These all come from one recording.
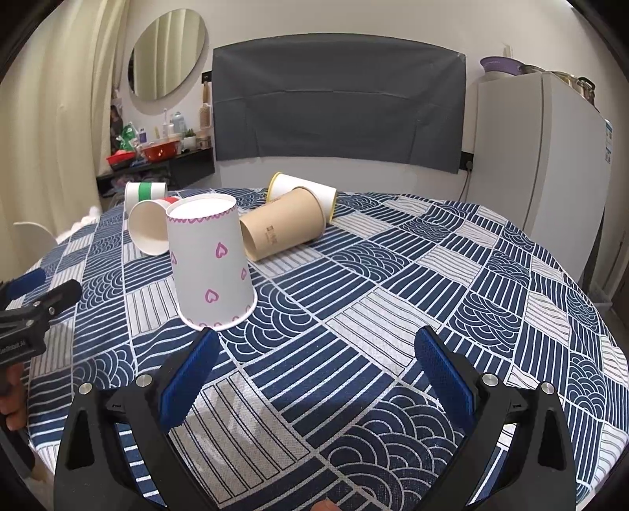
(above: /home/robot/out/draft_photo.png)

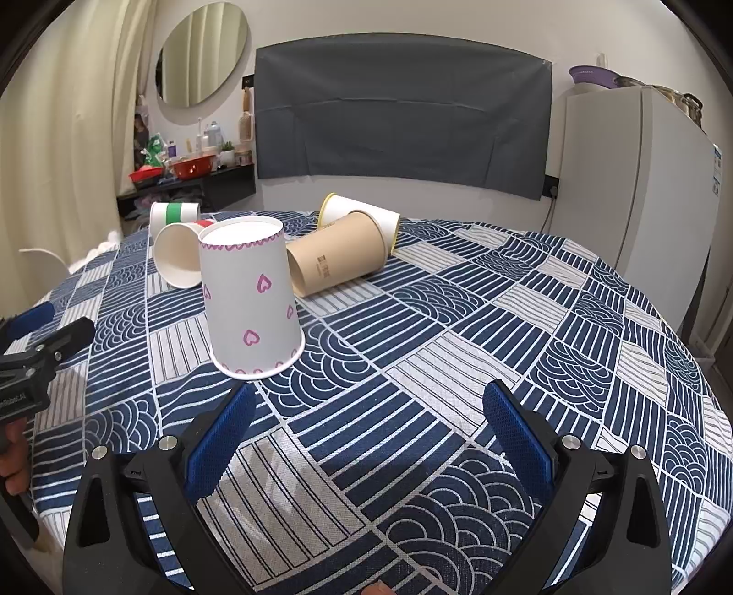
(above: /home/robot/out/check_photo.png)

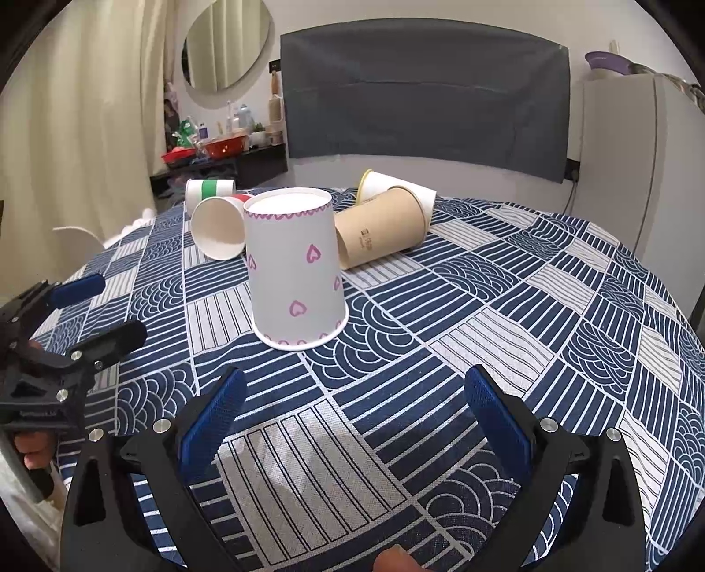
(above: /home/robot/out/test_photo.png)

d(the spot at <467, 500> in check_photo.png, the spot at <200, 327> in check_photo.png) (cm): 23
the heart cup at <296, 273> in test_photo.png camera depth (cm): 15
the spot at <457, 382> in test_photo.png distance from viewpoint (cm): 15
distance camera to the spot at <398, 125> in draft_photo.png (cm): 87
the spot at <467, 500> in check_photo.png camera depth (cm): 11
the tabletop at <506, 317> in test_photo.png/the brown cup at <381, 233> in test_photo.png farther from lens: brown cup
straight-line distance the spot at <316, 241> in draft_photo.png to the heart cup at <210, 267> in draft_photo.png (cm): 17
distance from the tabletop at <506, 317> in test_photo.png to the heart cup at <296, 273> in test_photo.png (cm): 17
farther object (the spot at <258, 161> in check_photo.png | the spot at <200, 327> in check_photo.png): spot at <258, 161> in check_photo.png
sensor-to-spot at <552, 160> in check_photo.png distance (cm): 81
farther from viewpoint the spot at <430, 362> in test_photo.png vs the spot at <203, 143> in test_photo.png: spot at <203, 143> in test_photo.png
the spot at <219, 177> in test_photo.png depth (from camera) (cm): 96
